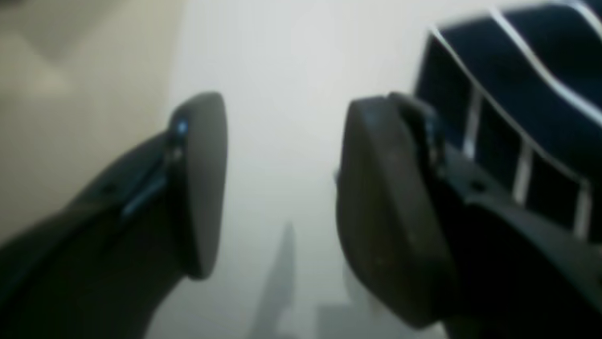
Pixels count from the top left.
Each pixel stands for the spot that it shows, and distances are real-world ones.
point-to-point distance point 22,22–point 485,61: 390 millimetres
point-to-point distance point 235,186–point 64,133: 175 millimetres
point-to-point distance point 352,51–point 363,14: 22 millimetres
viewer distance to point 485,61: 205 millimetres
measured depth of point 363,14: 243 millimetres
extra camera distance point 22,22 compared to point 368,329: 139 millimetres
